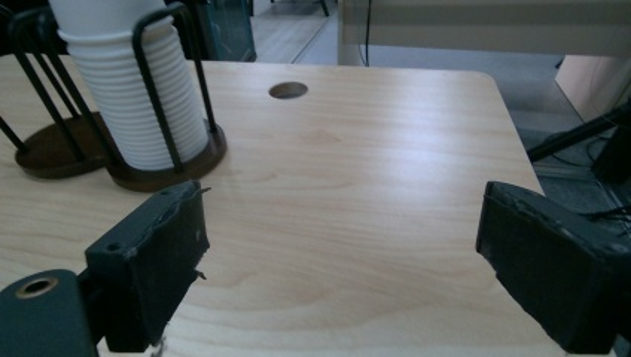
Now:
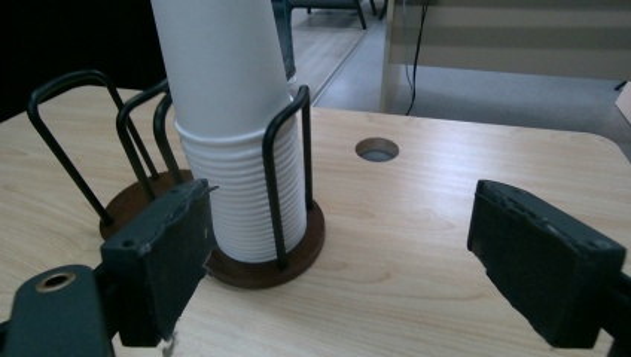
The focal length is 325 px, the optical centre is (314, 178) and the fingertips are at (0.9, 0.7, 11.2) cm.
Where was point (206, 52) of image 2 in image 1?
out of view
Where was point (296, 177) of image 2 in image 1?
[182, 89]
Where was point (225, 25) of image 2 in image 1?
out of view
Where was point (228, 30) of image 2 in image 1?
out of view
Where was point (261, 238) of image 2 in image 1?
[153, 143]
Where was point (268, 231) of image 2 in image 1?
[158, 136]
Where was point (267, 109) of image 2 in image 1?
[134, 11]
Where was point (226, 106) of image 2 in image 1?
[94, 5]
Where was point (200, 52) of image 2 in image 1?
out of view
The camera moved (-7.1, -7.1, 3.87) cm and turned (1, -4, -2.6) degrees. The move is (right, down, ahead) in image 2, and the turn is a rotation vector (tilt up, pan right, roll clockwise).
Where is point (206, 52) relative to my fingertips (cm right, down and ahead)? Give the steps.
In image 1: out of view, so can't triangulate
Depth by eye ≈ 15.4 cm
Right of the camera = (x − centre x) × depth / focal length = (206 − 314) × 15.4 / 325 = -5.1 cm
Down from the camera = (y − centre y) × depth / focal length = (52 − 178) × 15.4 / 325 = -6.0 cm
Offset = (right, down, depth) − fingertips = (-5.1, -6.0, 15.4) − (0.9, 0.7, 11.2) = (-6.0, -6.7, 4.2) cm
If I closed now, would that point be between the fingertips? no
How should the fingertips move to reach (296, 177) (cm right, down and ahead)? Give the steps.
In image 1: (182, 89)
Lens distortion: small
With the camera's turn undone = (182, 89) rotated by (-1, 4, 2.6) degrees = (212, 92)
Disparity in y = 92 − 177 = -85 px
Pixels from centre = 92 − 178 = -86 px
Depth = (focal length × move down − pixels from centre × move ahead) / disparity = (325 × (-7.1) − (-86) × 3.87) / (-85) = (-2307.5 − (-332.82)) / (-85) = -1974.68 / (-85) = 23.2 cm
Right of the camera = (x − centre x) × depth / focal length = (296 − 314) × 23.2 / 325 = -1.3 cm
Down from the camera = (y − centre y) × depth / focal length = (177 − 178) × 23.2 / 325 = -0.1 cm
Offset = (right, down, depth) − fingertips = (-1.3, -0.1, 23.2) − (0.9, 0.7, 11.2) = (-2.2, -0.8, 12.0) cm
If I closed now, would that point be between the fingertips? no
